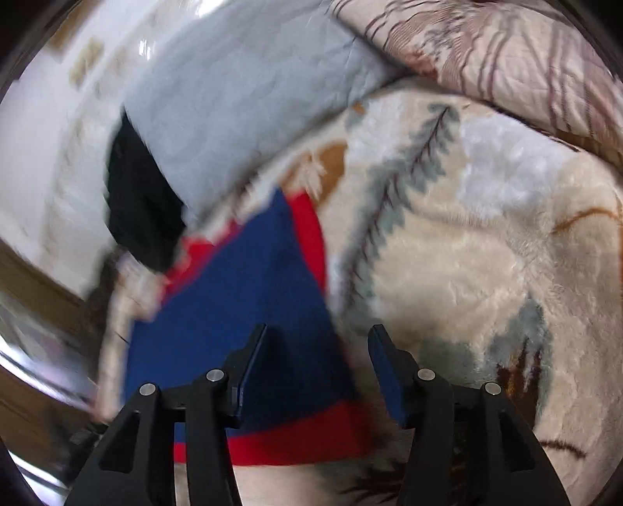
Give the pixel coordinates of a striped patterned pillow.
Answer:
(486, 58)

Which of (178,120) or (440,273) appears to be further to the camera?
(178,120)

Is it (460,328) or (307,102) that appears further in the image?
(307,102)

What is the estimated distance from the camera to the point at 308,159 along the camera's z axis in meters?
0.27

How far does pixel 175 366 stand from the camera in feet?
0.65

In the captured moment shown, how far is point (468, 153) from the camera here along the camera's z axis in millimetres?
127

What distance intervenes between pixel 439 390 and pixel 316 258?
12.8 centimetres

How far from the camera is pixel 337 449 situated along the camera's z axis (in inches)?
3.50

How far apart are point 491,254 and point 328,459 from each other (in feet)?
0.44

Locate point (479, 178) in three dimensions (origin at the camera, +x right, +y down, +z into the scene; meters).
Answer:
(0.101, -0.053, 0.115)

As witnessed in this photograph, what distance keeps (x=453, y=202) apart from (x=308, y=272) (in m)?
0.11

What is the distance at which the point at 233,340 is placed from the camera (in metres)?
0.17

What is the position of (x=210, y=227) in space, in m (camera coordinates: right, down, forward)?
(-0.168, -0.059, 0.355)

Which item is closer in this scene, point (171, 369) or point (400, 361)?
point (400, 361)

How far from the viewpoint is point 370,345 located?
4.31 inches

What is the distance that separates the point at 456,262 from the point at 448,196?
0.154 feet

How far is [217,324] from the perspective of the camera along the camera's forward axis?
189 millimetres

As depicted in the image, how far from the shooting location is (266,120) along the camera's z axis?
0.29 meters
